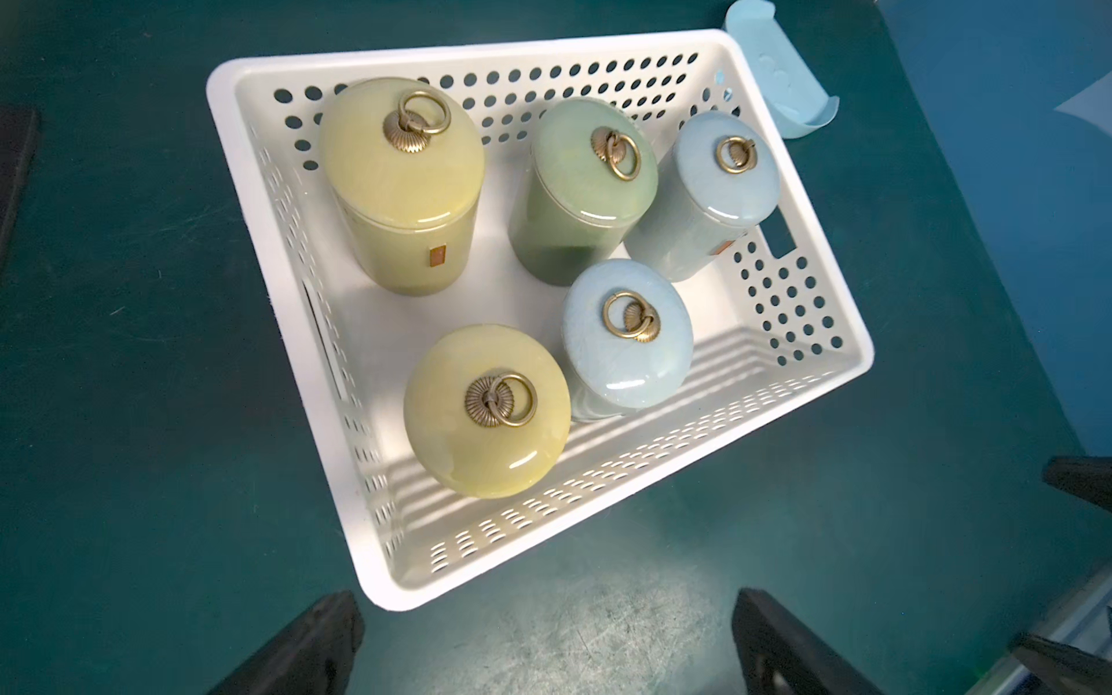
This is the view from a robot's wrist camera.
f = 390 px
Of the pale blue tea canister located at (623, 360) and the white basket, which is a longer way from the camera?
the white basket

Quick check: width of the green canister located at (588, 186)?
7 cm

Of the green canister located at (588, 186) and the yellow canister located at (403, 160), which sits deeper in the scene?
the green canister

